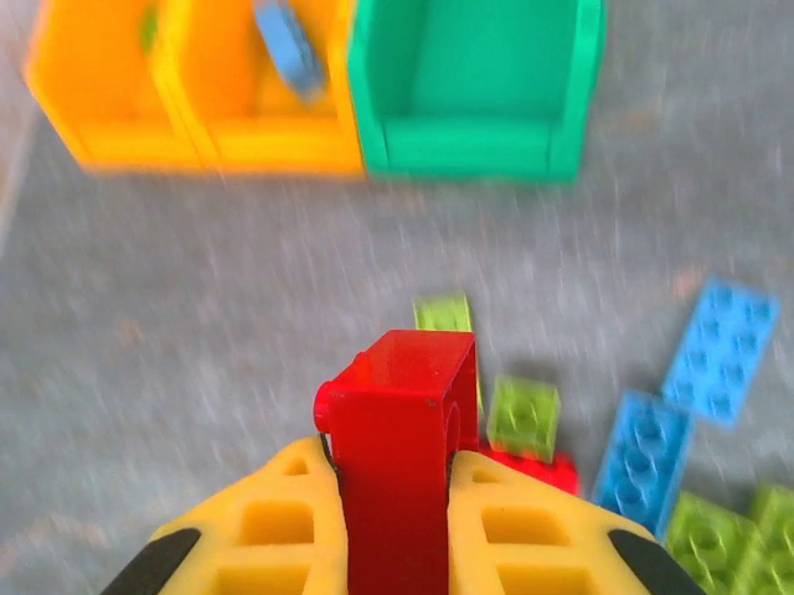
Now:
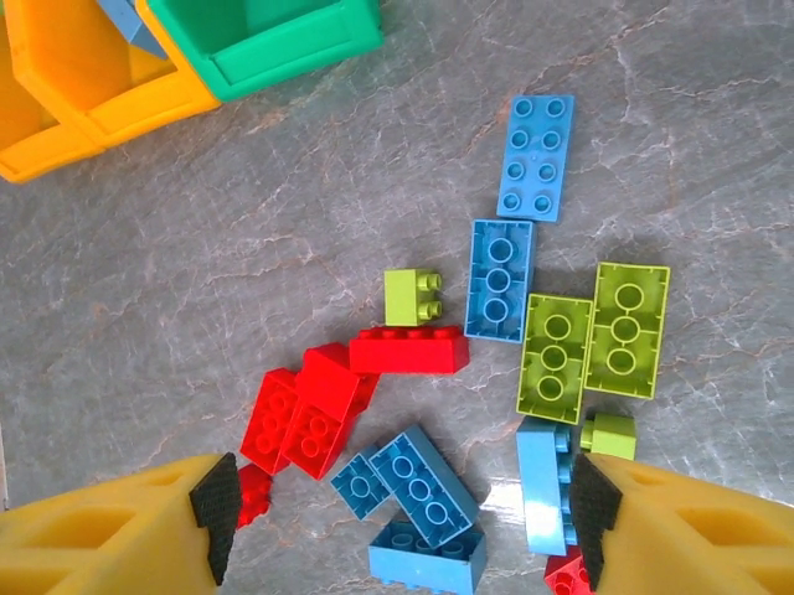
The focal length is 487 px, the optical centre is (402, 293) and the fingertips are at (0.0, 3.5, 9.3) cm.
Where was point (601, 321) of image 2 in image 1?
[759, 550]
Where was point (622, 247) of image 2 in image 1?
[783, 467]
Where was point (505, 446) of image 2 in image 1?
out of view
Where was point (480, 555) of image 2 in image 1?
out of view
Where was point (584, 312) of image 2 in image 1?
[741, 533]
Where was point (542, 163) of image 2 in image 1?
[729, 363]
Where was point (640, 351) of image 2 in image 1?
out of view
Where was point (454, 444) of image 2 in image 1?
out of view
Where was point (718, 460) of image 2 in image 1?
out of view
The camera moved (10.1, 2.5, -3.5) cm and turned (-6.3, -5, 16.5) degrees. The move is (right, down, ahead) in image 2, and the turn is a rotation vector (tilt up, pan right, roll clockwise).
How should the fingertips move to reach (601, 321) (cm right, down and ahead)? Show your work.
Same point in image 1: (759, 550)
Lens distortion: small
Without the rotation = (759, 550) rotated by (6.3, 5, -16.5) degrees = (867, 383)
Parallax in x = 867 − 601 = 266 px
Pixels from centre = 867 − 402 = 465 px
Depth = (focal length × move right − pixels from centre × move ahead) / parallax = (487 × 10.1 − 465 × (-3.5)) / 266 = (4918.7 − (-1627.5)) / 266 = 6546.2 / 266 = 24.6 cm
Right of the camera = (x − centre x) × depth / focal length = (601 − 402) × 24.6 / 487 = 10.1 cm
Down from the camera = (y − centre y) × depth / focal length = (321 − 293) × 24.6 / 487 = 1.4 cm
Offset = (right, down, depth) − fingertips = (10.1, 1.4, 24.6) − (0.0, 3.5, 9.3) = (10.1, -2.1, 15.3) cm
Is that point where the fingertips would close? no
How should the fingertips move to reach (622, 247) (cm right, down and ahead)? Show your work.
Same point in image 1: (783, 467)
Lens distortion: small
Without the rotation = (783, 467) rotated by (6.3, 5, -16.5) degrees = (876, 294)
Parallax in x = 876 − 622 = 254 px
Pixels from centre = 876 − 402 = 474 px
Depth = (focal length × move right − pixels from centre × move ahead) / parallax = (487 × 10.1 − 474 × (-3.5)) / 254 = (4918.7 − (-1659)) / 254 = 6577.7 / 254 = 25.9 cm
Right of the camera = (x − centre x) × depth / focal length = (622 − 402) × 25.9 / 487 = 11.7 cm
Down from the camera = (y − centre y) × depth / focal length = (247 − 293) × 25.9 / 487 = -2.4 cm
Offset = (right, down, depth) − fingertips = (11.7, -2.4, 25.9) − (0.0, 3.5, 9.3) = (11.7, -5.9, 16.6) cm
Is that point where the fingertips would close? no
